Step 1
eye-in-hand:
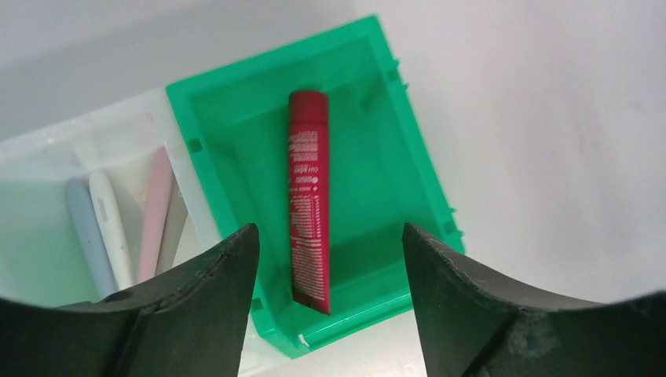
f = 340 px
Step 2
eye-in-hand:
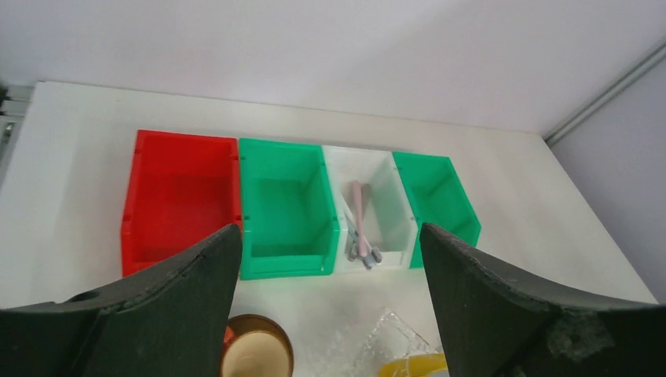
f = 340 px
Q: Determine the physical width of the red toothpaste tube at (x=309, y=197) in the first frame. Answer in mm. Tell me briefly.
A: Measured across, the red toothpaste tube at (x=309, y=197) in the first frame comes to 27mm.
